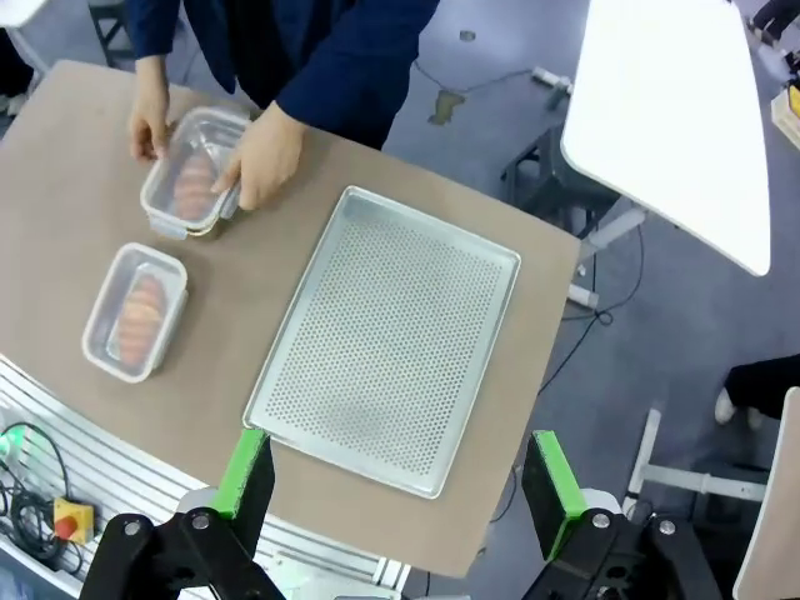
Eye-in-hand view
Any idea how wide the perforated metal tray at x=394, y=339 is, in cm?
~31 centimeters
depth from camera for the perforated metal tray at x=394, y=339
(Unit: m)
~0.67 meters
